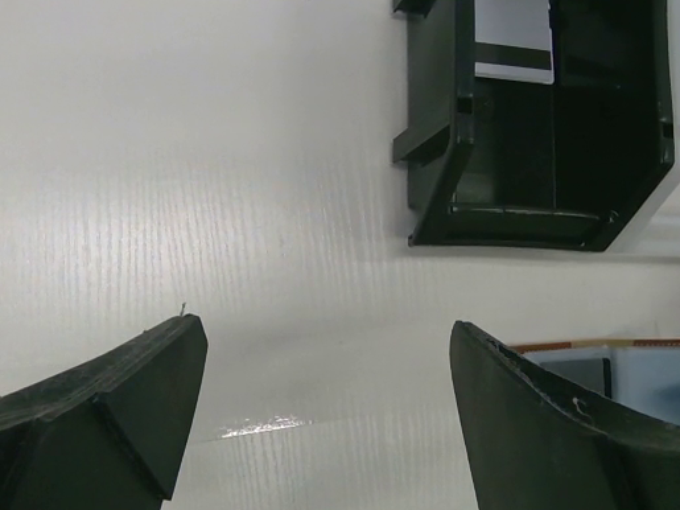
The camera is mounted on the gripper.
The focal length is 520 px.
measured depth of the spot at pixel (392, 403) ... 29 centimetres
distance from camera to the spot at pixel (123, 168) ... 26 centimetres
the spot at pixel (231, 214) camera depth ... 27 centimetres
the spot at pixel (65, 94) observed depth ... 26 centimetres
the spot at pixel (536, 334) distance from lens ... 31 centimetres
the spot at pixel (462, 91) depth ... 23 centimetres
